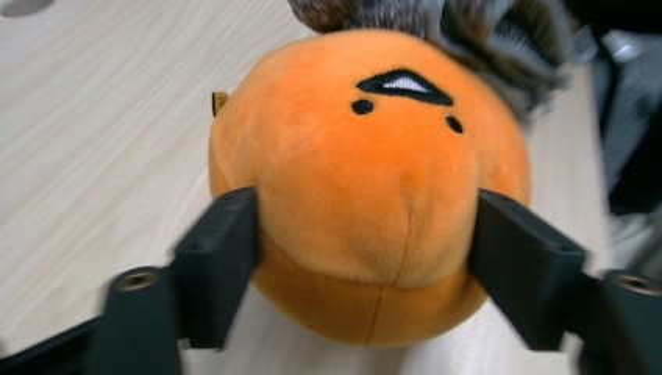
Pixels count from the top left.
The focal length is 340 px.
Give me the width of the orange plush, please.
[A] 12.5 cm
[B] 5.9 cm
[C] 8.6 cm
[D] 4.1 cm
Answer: [C] 8.6 cm
